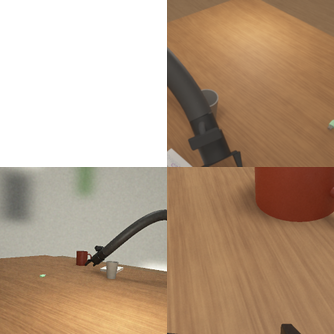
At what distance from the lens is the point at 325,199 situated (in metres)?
0.225

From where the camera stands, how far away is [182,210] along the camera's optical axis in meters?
0.263

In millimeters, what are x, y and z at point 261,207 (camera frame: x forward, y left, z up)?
(253, -11, 46)

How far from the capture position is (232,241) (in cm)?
22.1

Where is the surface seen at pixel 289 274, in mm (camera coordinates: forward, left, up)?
(189, -31, -19)

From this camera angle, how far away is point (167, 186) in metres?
0.305

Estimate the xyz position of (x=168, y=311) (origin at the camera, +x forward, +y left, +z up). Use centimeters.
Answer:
(16.8, 5.9, -4.4)

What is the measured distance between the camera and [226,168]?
0.335 m

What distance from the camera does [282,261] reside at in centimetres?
19.9

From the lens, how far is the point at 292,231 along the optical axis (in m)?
0.228

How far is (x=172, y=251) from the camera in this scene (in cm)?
21.4

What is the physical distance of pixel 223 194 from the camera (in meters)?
0.283
